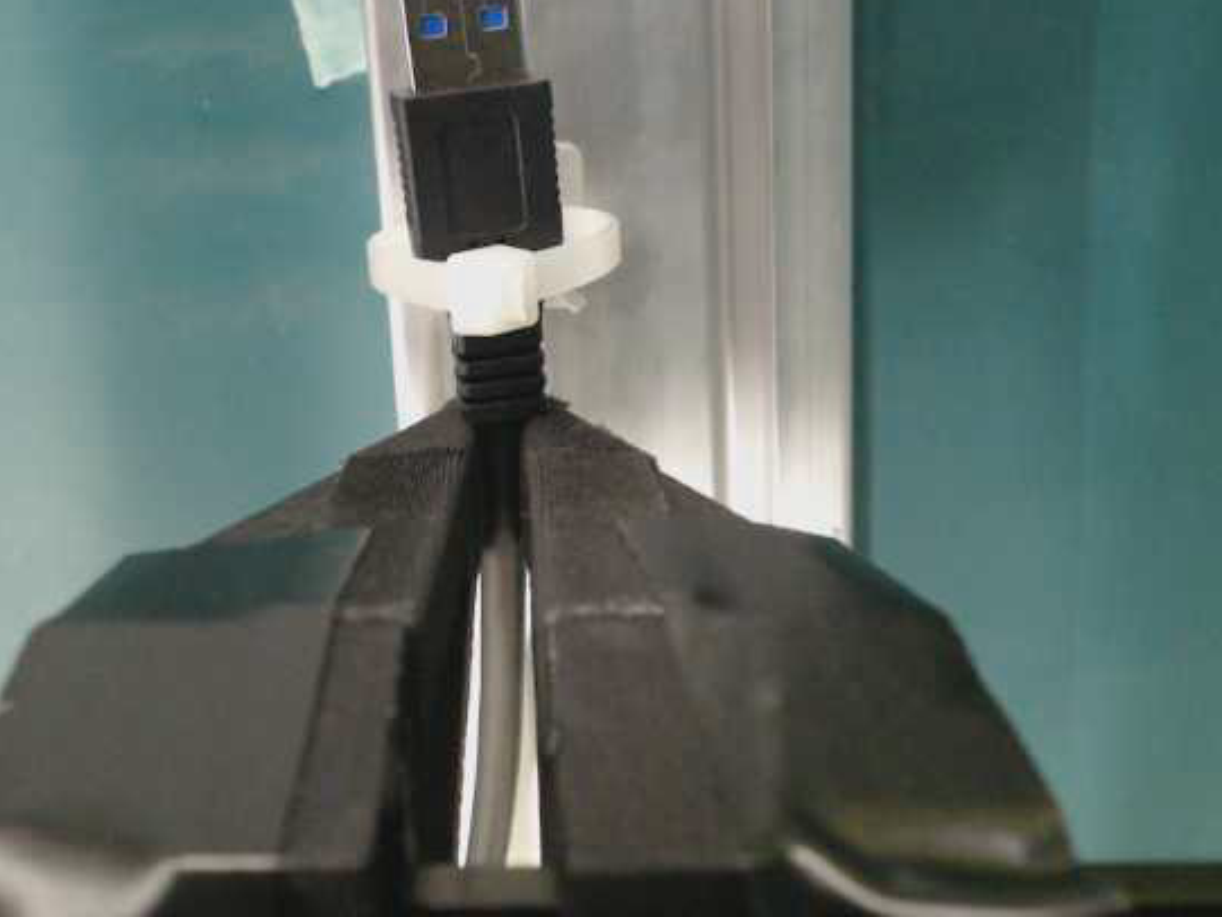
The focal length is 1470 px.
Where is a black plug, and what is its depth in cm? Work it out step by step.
Location: (475, 120)
Edges: (394, 113), (549, 98)
Apparent span = sqrt((549 - 394)**2 + (113 - 98)**2) = 156 px
Physical span ~ 1.6 cm
Depth = focal length * physical span / apparent span = 1470 * 1.6 / 156 = 15.1 cm
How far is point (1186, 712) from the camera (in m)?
0.241
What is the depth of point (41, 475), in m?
0.217
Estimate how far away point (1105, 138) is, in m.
0.214
